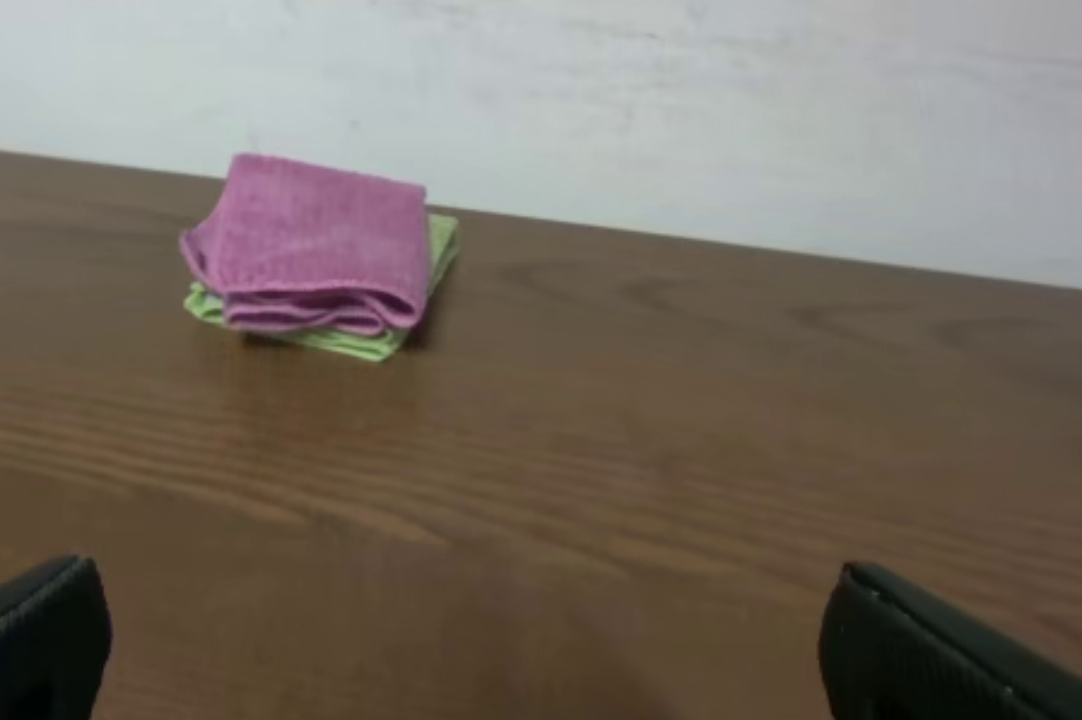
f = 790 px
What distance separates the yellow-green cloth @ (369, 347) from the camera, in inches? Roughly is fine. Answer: 17
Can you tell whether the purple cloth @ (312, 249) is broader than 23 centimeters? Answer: No
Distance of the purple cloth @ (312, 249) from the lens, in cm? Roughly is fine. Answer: 42
